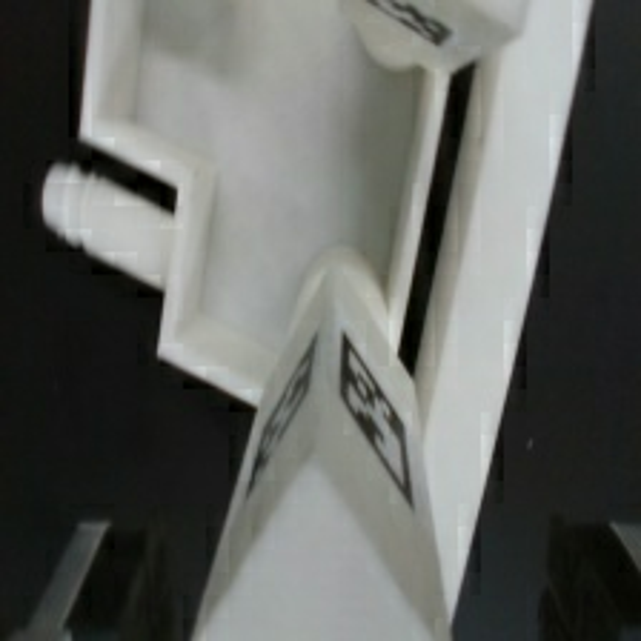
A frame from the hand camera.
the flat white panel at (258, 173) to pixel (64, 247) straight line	3 in.
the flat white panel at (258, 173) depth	6 in.
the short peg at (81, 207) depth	6 in.
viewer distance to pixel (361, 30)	5 in.
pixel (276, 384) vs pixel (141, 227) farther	Pixel (141, 227).
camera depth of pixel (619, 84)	6 in.
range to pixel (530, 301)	6 in.
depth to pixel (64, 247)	7 in.
